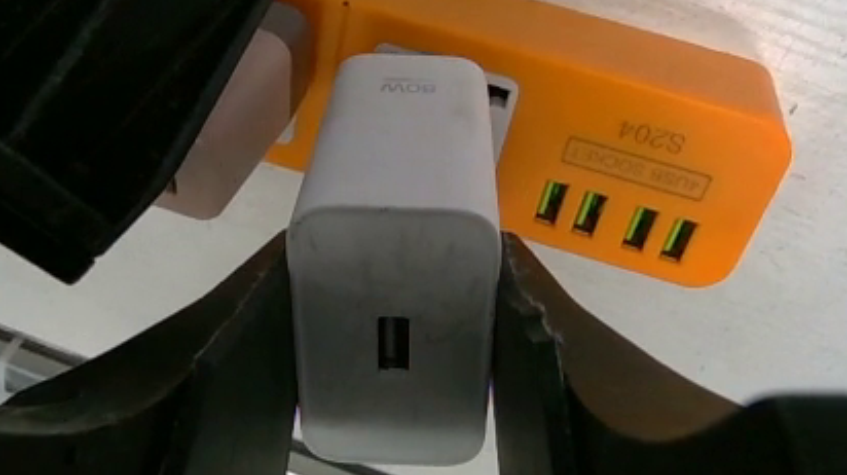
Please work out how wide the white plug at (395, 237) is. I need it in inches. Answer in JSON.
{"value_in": 1.2}
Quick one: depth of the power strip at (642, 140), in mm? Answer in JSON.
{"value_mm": 178}
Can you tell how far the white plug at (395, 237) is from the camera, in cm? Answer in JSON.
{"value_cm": 11.8}
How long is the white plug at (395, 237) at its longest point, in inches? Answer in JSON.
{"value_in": 3.0}
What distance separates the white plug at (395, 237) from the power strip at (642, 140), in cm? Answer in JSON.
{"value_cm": 8.0}
